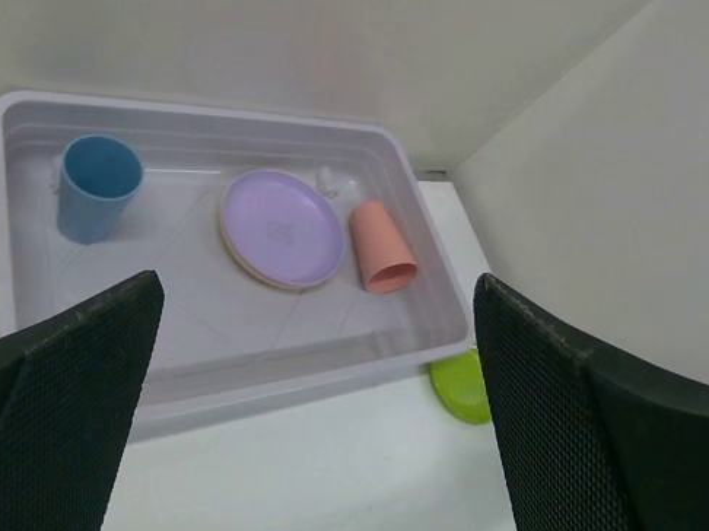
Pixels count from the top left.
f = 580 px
(1) Judging by the image, how wide do you think the lilac plate at [283, 231] is in inches? No need to be exact.
Solution: 8 inches
(2) Which has the larger depth value, the cup at [101, 171] or the green plate at [458, 384]?
Solution: the green plate
(3) Find the real distance, not the image one, between the green plate at [458, 384] and the lilac plate at [283, 231]. Give it in inches. No need to be exact.
Solution: 14 inches
(4) Give an estimate of the overall length of the cup at [101, 171]. Give it in inches. No need to be exact.
Solution: 5 inches
(5) What's the range from the camera to the lilac plate at [283, 231] in inches? No need to be exact.
Solution: 34 inches
